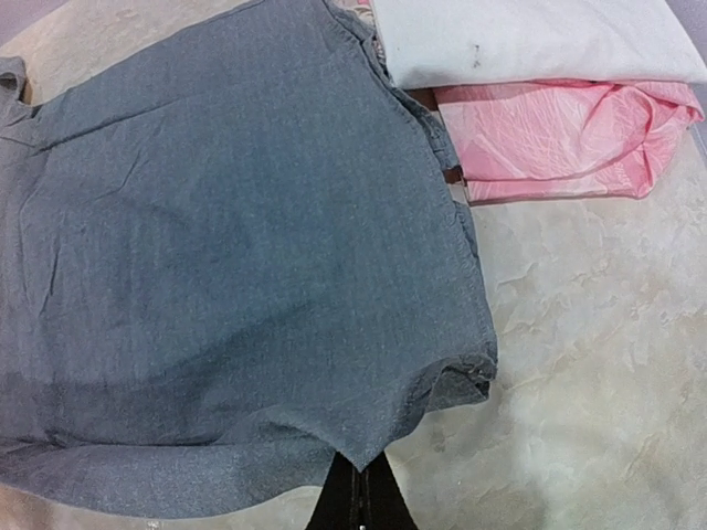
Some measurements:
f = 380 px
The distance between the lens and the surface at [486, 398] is 0.196 metres.
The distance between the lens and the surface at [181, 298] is 0.221 metres.
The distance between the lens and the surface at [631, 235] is 0.205 metres.
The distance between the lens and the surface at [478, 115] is 0.221 metres.
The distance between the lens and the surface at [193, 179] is 0.235 metres.
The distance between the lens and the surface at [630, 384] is 0.187 metres.
